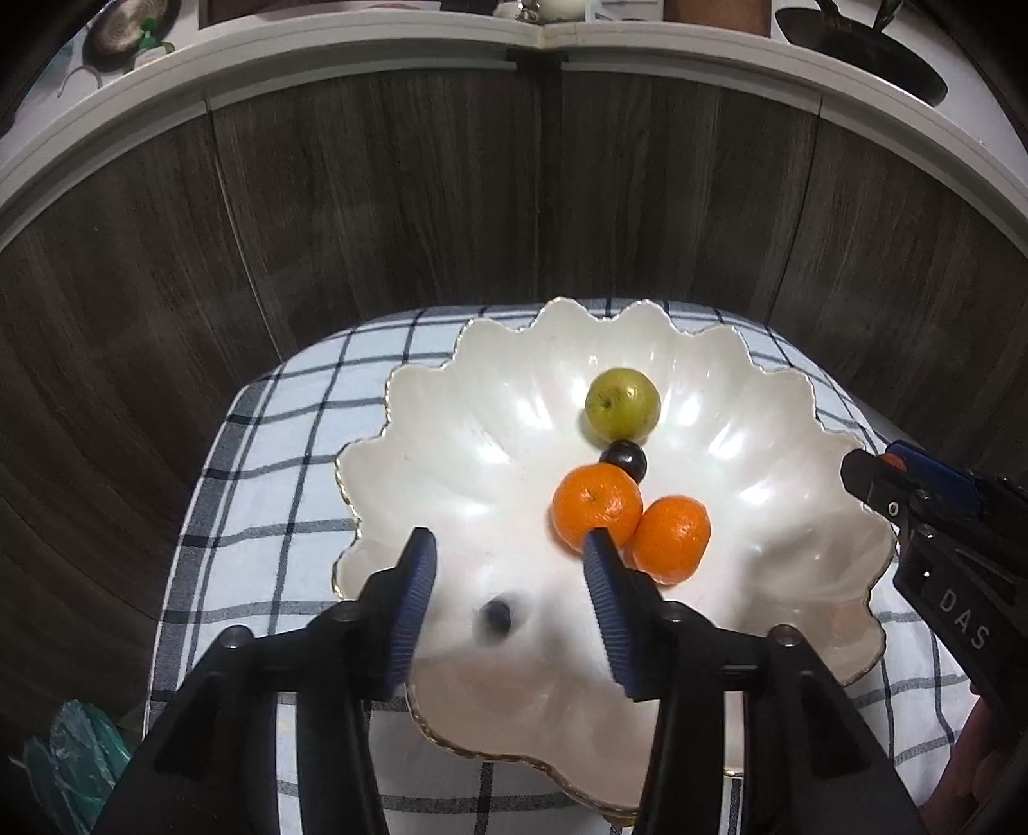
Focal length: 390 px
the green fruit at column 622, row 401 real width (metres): 0.047
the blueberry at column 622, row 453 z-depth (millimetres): 216
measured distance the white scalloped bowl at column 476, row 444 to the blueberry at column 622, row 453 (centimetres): 8.8
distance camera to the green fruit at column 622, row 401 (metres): 0.223
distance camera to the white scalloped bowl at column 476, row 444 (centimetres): 24.1
